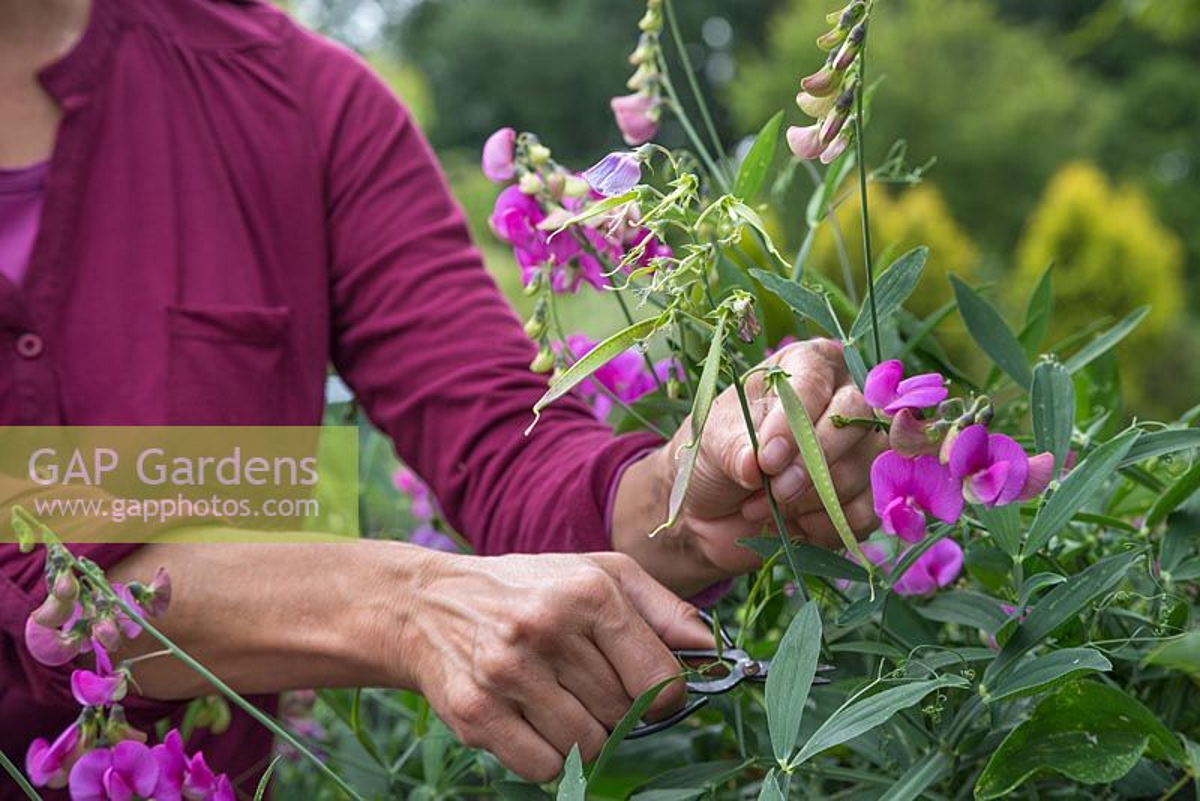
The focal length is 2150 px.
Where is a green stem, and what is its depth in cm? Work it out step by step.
Position in the image: (863, 198)
Edges: (863, 42), (875, 360)
Apparent size = √((875 − 863)² + (360 − 42)²) = 318 px
Real size ≈ 18.0 cm
Depth = focal length × real size ÷ apparent size = 2150 × 18.0 ÷ 318 = 121.7 cm
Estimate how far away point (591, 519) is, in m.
1.694
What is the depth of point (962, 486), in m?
1.239
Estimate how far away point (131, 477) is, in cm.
179.7
